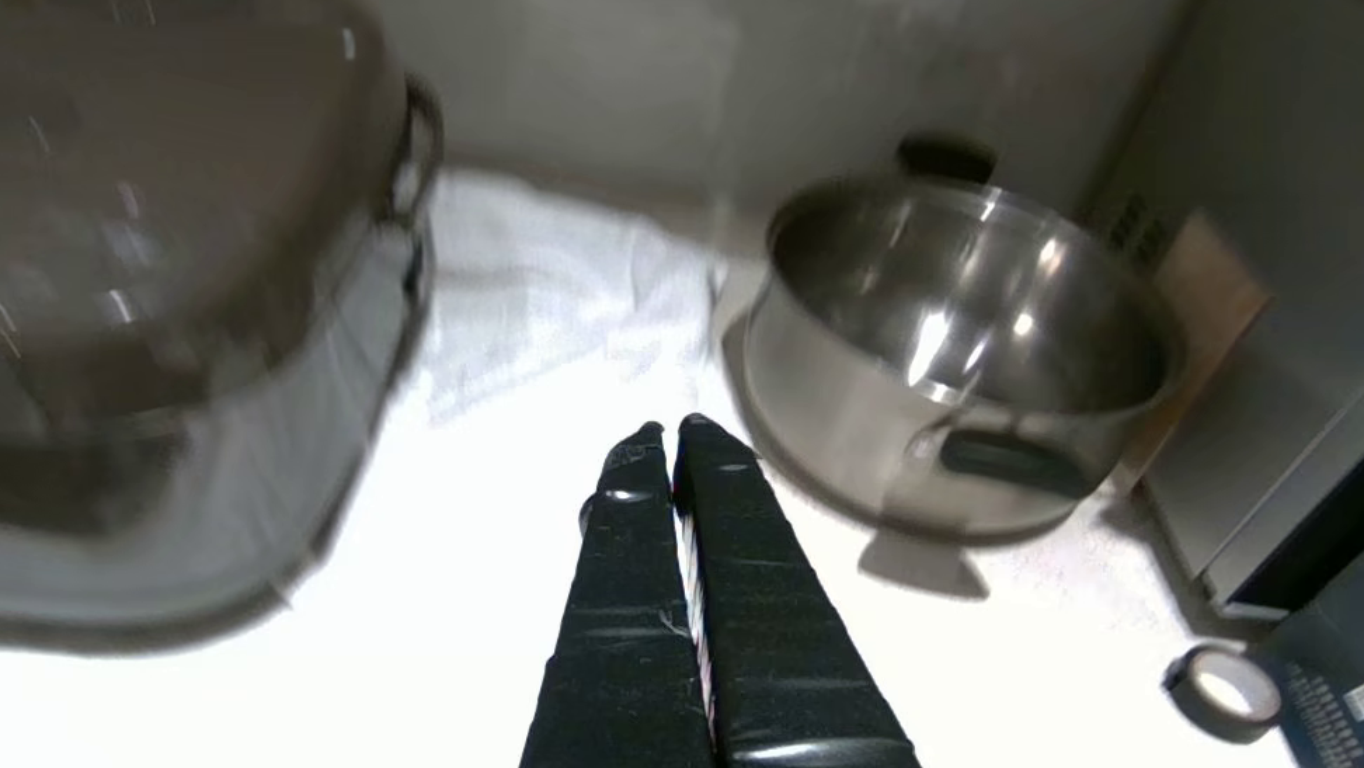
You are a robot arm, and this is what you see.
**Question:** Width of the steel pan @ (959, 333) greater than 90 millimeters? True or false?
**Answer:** true

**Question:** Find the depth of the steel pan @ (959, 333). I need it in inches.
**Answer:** 24.0 inches

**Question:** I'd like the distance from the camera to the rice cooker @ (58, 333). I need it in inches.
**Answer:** 11.0 inches

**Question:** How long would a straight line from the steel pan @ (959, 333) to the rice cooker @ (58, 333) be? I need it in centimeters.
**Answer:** 52.8 centimeters

